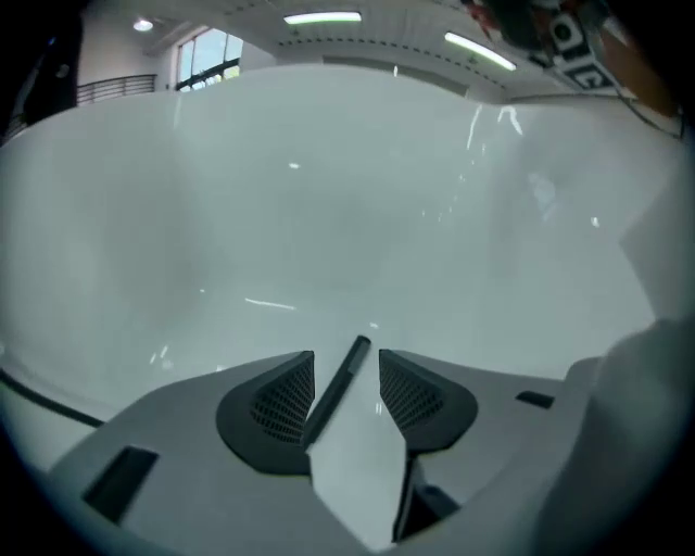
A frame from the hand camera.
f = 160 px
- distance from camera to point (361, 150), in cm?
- It's about 25 cm away.
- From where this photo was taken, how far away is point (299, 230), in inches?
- Close to 11 in.
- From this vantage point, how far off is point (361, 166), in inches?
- That's 10 in.
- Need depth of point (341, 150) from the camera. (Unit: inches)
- 10 in.
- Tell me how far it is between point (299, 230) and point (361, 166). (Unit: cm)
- My estimate is 16 cm.
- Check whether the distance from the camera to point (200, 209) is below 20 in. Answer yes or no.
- yes
